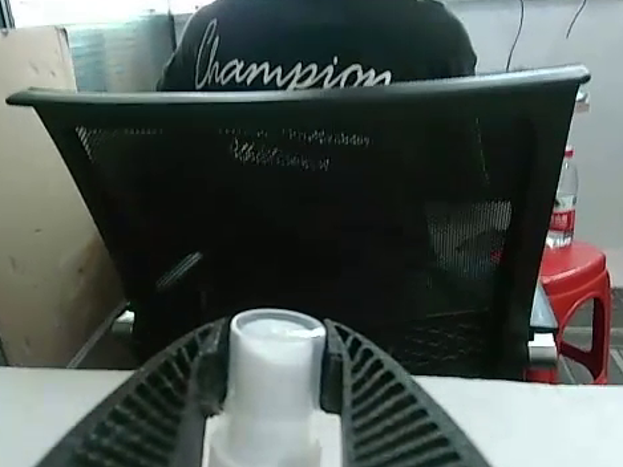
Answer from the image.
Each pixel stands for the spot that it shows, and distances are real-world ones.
The point at (528, 449) from the point at (81, 108), distance?
45.1 cm

Find which of the point at (528, 11) and the point at (432, 224) lies farther from the camera.
the point at (528, 11)

How much distance separates the camera from the point at (81, 108)?
53.7 cm

